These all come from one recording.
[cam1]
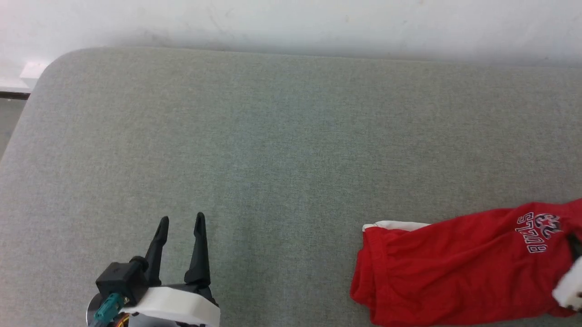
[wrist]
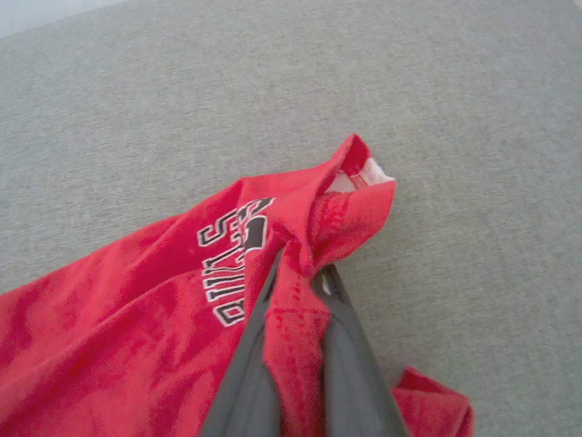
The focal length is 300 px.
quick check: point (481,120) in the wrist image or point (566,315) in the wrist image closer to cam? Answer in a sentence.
Of point (481,120) in the wrist image and point (566,315) in the wrist image, the one in front from the camera's view is point (566,315) in the wrist image.
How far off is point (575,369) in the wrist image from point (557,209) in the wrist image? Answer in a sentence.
distance from point (557,209) in the wrist image to point (575,369) in the wrist image is roughly 0.078 meters
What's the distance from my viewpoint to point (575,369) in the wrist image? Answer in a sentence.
Point (575,369) in the wrist image sits 0.127 meters from the camera.
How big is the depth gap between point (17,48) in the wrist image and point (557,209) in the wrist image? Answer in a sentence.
The distance from the camera to point (17,48) in the wrist image exceeds that to point (557,209) in the wrist image by 0.105 meters.
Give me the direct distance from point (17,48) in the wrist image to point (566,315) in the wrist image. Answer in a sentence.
Point (566,315) in the wrist image lies at a distance from point (17,48) in the wrist image of about 0.434 meters.
